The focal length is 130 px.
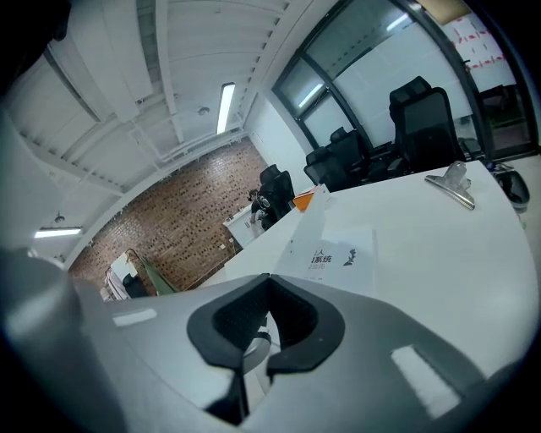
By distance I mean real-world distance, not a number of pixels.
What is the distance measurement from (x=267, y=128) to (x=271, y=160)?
2.541 ft

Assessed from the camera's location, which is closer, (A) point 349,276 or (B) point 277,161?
(A) point 349,276

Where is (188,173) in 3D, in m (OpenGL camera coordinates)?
(-1.870, 0.823, -2.501)

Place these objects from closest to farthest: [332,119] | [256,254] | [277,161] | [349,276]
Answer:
[349,276] < [256,254] < [332,119] < [277,161]

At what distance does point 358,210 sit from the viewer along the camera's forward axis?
32.2 centimetres

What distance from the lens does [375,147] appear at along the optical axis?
1.464 metres

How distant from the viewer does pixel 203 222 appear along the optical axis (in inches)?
101.54

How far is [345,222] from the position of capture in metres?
0.313

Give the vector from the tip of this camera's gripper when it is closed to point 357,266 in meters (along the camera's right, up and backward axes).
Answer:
(0.154, -0.042, -0.073)

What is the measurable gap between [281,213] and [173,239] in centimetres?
239.1

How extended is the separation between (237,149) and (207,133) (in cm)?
86.6

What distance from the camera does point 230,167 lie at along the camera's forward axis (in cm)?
290.9

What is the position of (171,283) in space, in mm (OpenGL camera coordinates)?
(-2189, -1606, -2120)

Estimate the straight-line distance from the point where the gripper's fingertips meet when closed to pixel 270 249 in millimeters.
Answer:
347

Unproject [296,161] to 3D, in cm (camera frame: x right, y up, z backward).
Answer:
(50.8, 100.3, -245.8)

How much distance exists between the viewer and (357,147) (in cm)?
149.1

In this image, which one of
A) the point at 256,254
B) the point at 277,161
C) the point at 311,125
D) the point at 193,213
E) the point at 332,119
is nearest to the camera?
the point at 256,254

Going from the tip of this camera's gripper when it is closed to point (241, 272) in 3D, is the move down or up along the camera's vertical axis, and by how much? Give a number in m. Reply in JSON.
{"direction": "down", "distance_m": 0.158}

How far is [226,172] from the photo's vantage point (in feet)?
9.413

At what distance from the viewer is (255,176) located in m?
3.159

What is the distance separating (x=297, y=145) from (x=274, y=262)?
2.341 m

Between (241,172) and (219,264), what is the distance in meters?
2.221

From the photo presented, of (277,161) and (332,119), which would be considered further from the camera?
(277,161)

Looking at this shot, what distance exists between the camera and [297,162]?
2462 millimetres

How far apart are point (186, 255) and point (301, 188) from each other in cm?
297.6

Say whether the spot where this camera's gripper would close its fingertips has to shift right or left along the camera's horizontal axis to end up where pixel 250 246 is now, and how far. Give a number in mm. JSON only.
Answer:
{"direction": "left", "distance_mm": 93}

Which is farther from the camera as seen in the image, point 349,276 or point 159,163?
point 159,163
